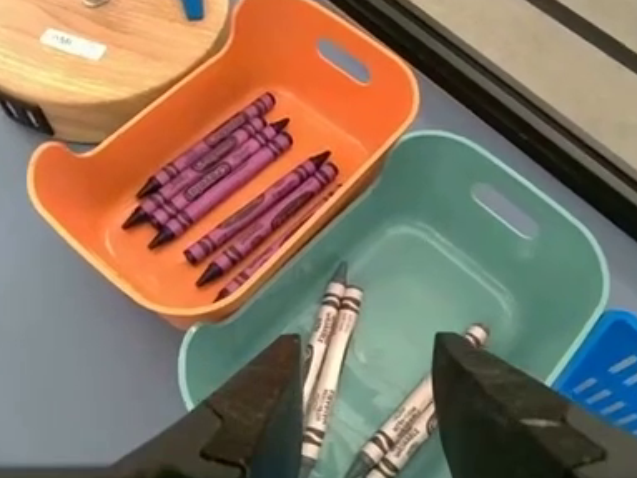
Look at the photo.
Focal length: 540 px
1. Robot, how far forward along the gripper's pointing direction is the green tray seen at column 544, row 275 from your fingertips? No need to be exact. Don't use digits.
One hundred twenty-four millimetres
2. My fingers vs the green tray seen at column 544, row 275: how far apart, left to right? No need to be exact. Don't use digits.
Eighty-nine millimetres right
